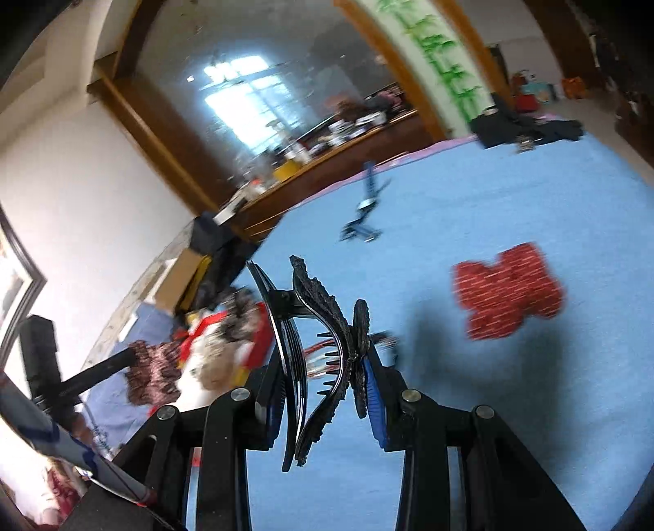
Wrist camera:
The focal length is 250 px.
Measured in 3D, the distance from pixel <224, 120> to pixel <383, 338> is 1.35 metres.
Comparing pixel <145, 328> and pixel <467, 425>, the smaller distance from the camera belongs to pixel <467, 425>.
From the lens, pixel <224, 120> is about 1.05 metres away.
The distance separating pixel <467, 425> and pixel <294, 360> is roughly 0.07 metres.
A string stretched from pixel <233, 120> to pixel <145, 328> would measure 1.24 metres.
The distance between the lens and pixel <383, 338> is 0.24 metres.
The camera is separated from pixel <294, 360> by 0.10 metres.
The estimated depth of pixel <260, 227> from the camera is 1.27 metres.
